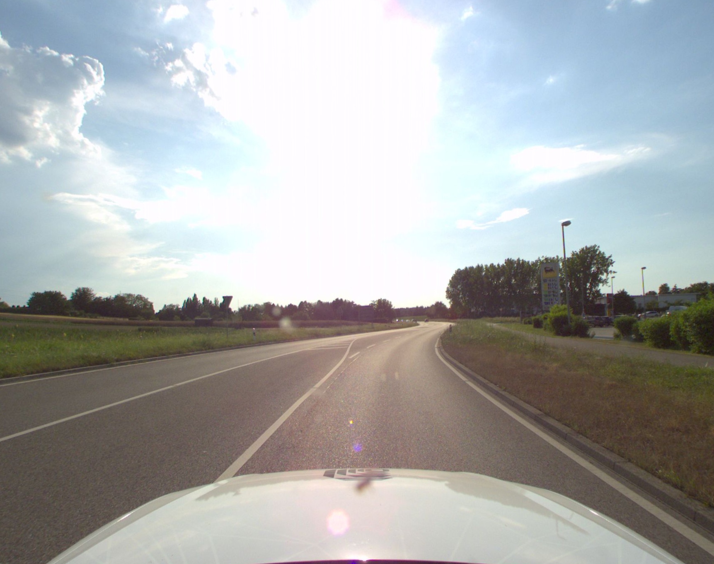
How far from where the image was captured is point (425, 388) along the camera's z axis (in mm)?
8812

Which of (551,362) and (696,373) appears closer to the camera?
(696,373)

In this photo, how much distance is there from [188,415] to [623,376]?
8.97 metres

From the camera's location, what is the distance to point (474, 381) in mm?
9675

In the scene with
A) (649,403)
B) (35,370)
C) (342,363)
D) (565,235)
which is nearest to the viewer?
(649,403)

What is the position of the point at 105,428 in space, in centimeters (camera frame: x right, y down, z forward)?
(-359, 206, 551)

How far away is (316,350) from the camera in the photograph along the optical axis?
2037cm

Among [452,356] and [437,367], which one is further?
[452,356]

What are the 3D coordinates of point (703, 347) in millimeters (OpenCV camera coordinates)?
(11769, 2216, 13718)

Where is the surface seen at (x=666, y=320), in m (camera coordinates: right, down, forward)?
(12.71, 1.60, 16.68)

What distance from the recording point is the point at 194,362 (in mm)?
14699

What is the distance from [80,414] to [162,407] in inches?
47.5

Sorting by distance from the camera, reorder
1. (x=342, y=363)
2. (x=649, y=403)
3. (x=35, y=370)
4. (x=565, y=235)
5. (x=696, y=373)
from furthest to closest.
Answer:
(x=565, y=235)
(x=342, y=363)
(x=35, y=370)
(x=696, y=373)
(x=649, y=403)

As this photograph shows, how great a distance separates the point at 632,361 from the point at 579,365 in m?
2.11

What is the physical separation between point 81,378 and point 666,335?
2115cm

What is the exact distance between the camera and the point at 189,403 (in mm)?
7228

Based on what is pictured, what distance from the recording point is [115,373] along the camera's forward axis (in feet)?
38.5

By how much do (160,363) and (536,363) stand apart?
42.0 ft

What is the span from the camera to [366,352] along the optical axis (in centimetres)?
1883

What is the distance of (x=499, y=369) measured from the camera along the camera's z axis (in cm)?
1026

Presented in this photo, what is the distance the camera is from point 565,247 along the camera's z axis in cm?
2915

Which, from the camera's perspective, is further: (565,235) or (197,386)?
(565,235)

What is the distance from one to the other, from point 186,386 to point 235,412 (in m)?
3.43
